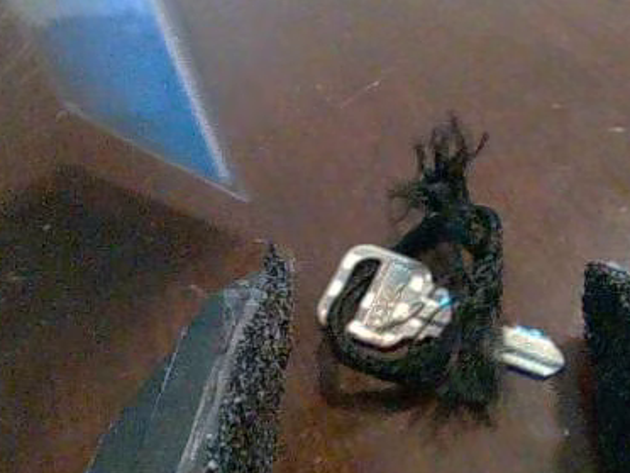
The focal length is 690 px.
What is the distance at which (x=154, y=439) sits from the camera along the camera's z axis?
0.245 feet

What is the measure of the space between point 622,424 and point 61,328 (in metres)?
0.104

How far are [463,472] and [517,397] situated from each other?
15mm

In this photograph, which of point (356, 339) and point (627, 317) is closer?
point (627, 317)

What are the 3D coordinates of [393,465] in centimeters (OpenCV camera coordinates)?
(1.3, 3.6, 10.8)

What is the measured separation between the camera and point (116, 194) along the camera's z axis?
16.3 centimetres

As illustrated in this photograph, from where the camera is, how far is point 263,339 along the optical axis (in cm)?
9.4

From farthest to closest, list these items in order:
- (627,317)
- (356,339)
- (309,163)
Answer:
(309,163), (356,339), (627,317)

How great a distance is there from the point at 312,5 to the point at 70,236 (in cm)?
9.7

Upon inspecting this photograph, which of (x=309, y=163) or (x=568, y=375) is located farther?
(x=309, y=163)

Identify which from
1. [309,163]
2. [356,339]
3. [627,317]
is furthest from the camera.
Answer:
[309,163]

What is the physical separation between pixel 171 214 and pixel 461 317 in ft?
0.233

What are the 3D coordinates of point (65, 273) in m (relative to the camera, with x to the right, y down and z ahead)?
(-0.052, 0.008, 0.150)

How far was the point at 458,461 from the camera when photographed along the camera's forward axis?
10.6cm

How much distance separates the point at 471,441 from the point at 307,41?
12.2cm

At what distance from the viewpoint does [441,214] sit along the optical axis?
0.429ft

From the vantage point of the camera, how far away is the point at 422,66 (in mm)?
171

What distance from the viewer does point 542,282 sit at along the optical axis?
122 millimetres

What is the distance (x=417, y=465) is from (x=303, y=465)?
18 mm

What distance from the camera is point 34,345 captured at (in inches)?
5.47

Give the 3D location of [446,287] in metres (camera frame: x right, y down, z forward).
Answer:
(0.024, 0.009, 0.121)

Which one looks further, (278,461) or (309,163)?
(309,163)

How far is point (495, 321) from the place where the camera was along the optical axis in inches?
4.58
